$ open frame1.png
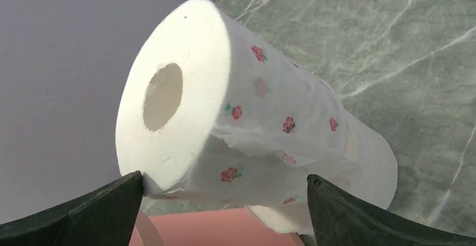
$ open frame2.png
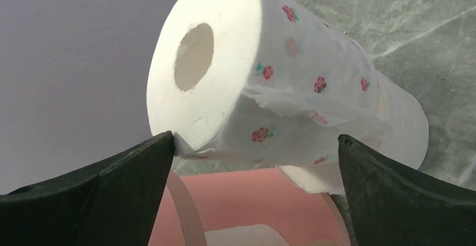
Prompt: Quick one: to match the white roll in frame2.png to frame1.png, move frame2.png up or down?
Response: Down.

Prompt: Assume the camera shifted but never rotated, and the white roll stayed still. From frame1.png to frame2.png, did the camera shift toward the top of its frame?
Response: No.

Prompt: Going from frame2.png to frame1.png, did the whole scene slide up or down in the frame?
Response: Down.

